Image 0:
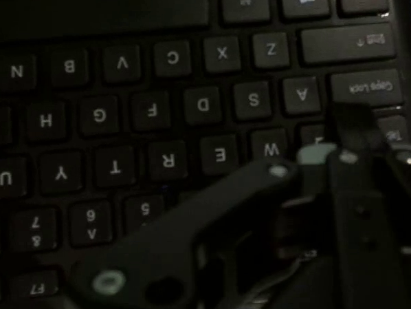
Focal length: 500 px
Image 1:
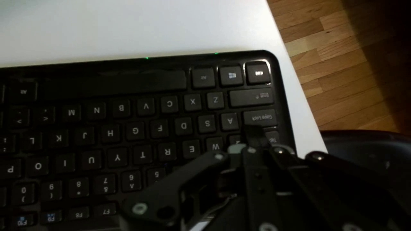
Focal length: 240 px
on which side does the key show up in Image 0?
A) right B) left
B)
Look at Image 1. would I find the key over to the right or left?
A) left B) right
A)
